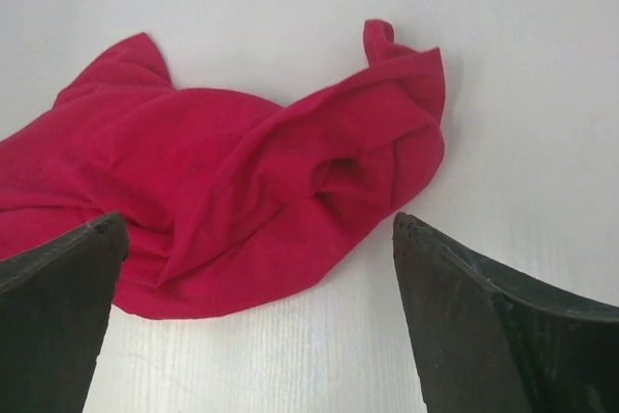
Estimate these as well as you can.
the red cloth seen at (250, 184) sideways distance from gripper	left 0.7 centimetres
